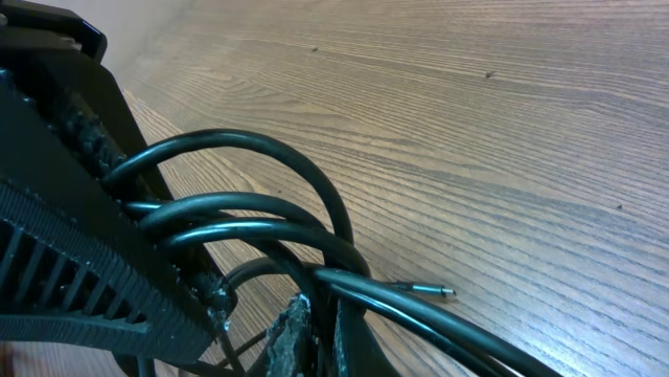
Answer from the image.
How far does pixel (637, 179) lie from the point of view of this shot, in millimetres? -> In this image, the depth of pixel (637, 179) is roughly 228 millimetres.
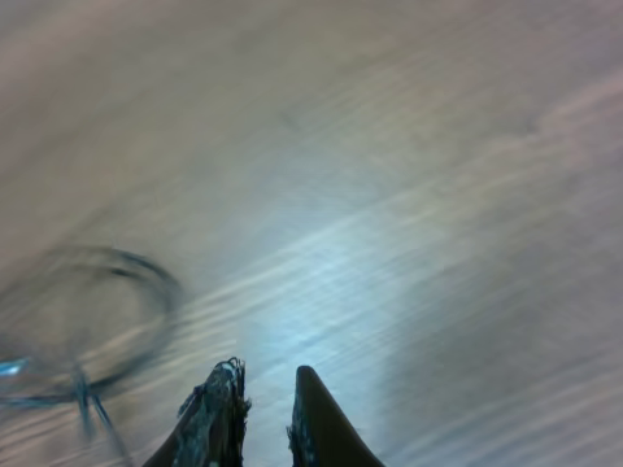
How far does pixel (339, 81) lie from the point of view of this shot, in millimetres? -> In this image, the depth of pixel (339, 81) is roughly 363 millimetres.
